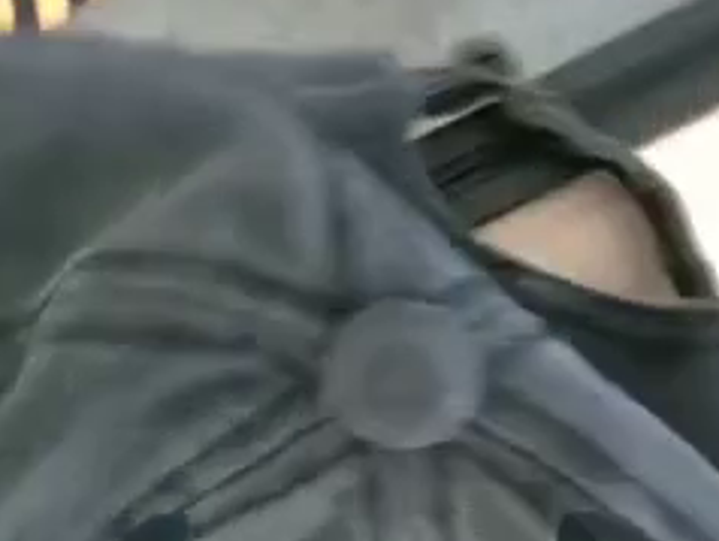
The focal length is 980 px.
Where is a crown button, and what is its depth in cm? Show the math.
Location: (400, 376)
Edges: (326, 359), (481, 390)
Size in the image = sqrt((481 - 326)^2 + (390 - 359)^2) = 158 px
Physical size ≈ 2.0 cm
Depth = focal length * physical size / size in the image = 980 * 2.0 / 158 = 12.4 cm
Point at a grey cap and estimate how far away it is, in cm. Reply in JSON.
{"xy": [367, 255], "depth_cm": 13.1}
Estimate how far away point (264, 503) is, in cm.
12.5
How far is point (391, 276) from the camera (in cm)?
13.0
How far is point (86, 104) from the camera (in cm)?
14.3
